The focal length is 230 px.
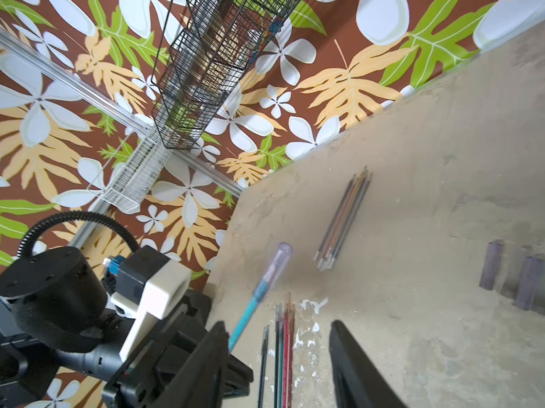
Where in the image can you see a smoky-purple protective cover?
(281, 254)

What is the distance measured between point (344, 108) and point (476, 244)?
41.3cm

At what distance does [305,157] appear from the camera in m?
0.683

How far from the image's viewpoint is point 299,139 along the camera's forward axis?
0.702 metres

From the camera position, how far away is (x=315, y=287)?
1.360 ft

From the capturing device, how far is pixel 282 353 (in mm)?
398

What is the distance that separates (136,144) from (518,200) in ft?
3.294

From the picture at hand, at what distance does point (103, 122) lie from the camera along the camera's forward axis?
0.809 m

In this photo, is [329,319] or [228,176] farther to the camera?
[228,176]

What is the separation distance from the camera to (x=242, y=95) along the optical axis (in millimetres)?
626

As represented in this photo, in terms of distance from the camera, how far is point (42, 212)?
67.3 centimetres

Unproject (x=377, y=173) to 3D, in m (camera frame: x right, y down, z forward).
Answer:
(0.196, -0.053, 0.423)

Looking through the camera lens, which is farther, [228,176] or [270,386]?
[228,176]

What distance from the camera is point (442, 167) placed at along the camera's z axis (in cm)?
32.9

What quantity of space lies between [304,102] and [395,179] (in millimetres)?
314

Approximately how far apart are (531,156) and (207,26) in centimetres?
55.9

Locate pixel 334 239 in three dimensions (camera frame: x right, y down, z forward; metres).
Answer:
(0.117, 0.062, 0.428)

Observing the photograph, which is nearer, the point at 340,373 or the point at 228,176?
the point at 340,373
